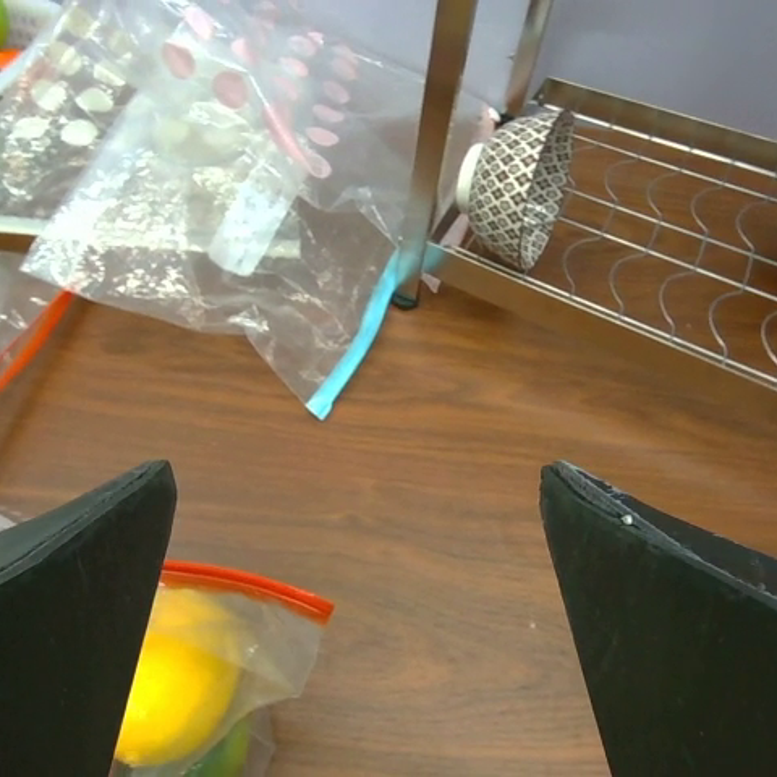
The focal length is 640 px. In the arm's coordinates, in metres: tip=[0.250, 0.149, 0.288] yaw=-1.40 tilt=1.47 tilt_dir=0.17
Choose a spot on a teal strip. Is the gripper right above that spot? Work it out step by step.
Teal strip: at (350, 363)
Spot straight below the gripper: (372, 685)
Error right in the picture ≈ -0.013 m
Error up in the picture ≈ 0.221 m
Picture right, in the arm's axes = (cos(yaw), sin(yaw)) = (cos(-1.40), sin(-1.40)) = (0.170, -0.985)
Picture up, in the arm's axes = (-sin(yaw), cos(yaw)) = (0.985, 0.170)
Move = error right · picture right + error up · picture up = -0.013 · (0.170, -0.985) + 0.221 · (0.985, 0.170) = (0.215, 0.050) m
New position = tip + move = (0.250, 0.149) + (0.215, 0.050) = (0.465, 0.199) m
Distance to move = √(0.215² + 0.050²) = 0.221 m
Lined up (within 0.02 m)? 0.221 ≥ 0.02, so no
